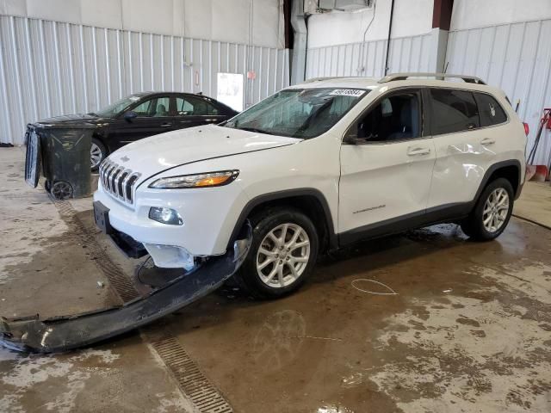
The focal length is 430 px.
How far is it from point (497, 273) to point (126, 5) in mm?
10855

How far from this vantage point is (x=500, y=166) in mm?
4484

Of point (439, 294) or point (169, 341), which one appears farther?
point (439, 294)

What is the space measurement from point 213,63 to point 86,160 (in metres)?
7.57

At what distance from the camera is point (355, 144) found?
341 centimetres

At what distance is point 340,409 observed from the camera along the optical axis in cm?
222

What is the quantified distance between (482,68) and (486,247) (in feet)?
19.9

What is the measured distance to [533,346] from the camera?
2871 millimetres

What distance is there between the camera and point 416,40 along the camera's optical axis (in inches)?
406

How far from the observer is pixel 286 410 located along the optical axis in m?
2.21

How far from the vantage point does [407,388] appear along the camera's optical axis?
240cm

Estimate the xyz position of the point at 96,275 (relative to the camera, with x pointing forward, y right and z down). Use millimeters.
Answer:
(3717, -1531, 594)

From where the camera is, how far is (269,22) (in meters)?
13.5

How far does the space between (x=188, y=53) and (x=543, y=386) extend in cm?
1181

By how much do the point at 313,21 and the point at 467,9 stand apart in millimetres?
5208

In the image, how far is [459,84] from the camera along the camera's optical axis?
4.26m

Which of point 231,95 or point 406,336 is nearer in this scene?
point 406,336

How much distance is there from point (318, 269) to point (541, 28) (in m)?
7.44

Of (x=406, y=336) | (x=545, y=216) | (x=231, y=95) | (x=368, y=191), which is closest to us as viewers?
(x=406, y=336)

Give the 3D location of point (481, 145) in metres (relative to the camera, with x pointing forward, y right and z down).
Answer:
(4.28, 2.03, -0.60)

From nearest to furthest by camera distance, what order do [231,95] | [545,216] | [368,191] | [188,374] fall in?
[188,374] < [368,191] < [545,216] < [231,95]

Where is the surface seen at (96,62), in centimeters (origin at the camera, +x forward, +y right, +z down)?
(1101, -454, -366)

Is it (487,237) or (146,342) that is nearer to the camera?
(146,342)
